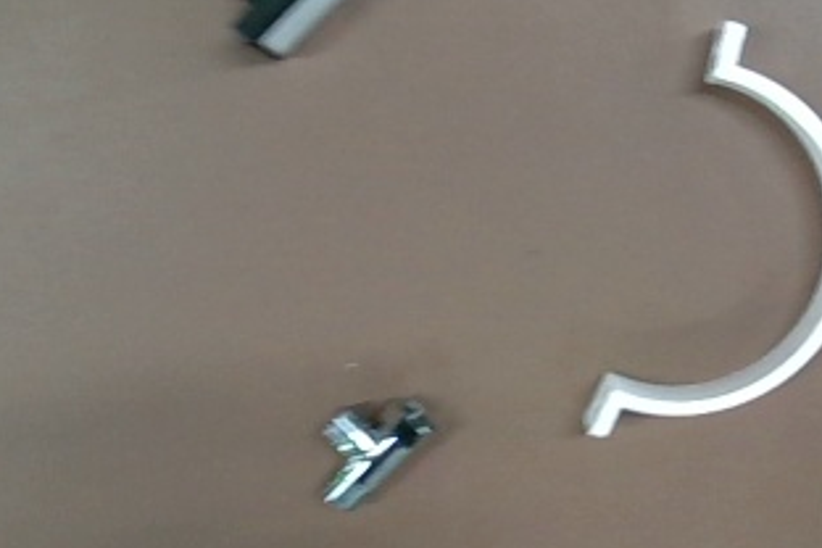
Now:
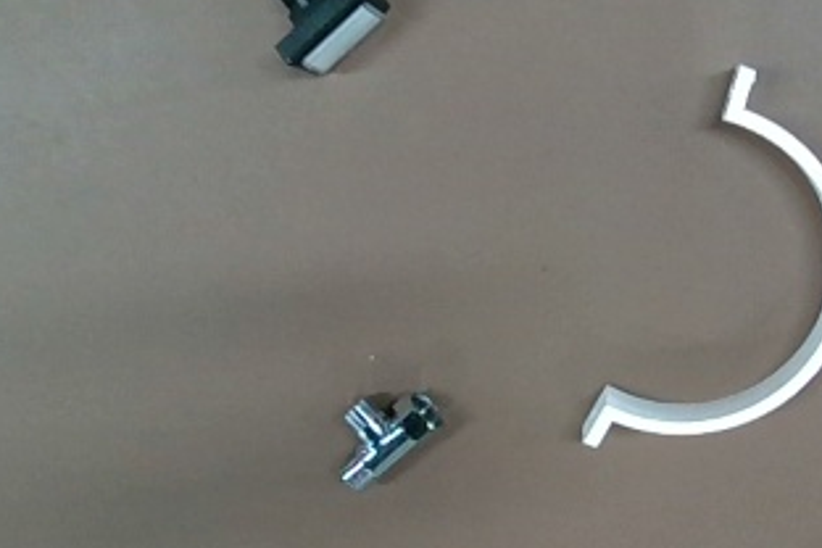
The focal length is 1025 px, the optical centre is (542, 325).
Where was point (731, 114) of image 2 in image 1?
[719, 74]
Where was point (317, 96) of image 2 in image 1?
[277, 81]
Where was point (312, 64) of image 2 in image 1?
[270, 46]
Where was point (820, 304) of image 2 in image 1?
[820, 268]
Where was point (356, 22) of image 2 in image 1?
[318, 0]
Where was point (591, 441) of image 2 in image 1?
[597, 431]
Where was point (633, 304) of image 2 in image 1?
[629, 282]
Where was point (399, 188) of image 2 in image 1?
[371, 176]
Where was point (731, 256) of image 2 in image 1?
[726, 224]
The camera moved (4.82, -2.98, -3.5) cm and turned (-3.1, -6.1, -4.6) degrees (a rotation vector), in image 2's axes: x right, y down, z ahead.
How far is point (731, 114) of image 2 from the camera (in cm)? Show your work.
Match in image 1: (719, 74)
Lens distortion: small
With the camera's turn undone = (719, 74) rotated by (3.1, 6.1, 4.6) degrees = (860, 27)
Parallax in x = 860 - 731 = 129 px
Pixels from centre = 860 - 542 = 318 px
Depth = (focal length * move right - pixels from centre * move ahead) / parallax = (1025 * 4.82 - 318 * (-3.5)) / 129 = (4940.5 - (-1113)) / 129 = 6053.5 / 129 = 46.9 cm
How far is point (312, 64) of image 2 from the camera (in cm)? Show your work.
Match in image 1: (270, 46)
Lens distortion: small
With the camera's turn undone = (270, 46) rotated by (3.1, 6.1, 4.6) degrees = (406, -25)
Parallax in x = 406 - 312 = 94 px
Pixels from centre = 406 - 542 = -136 px
Depth = (focal length * move right - pixels from centre * move ahead) / parallax = (1025 * 4.82 - (-136) * (-3.5)) / 94 = (4940.5 - 476) / 94 = 4464.5 / 94 = 47.5 cm
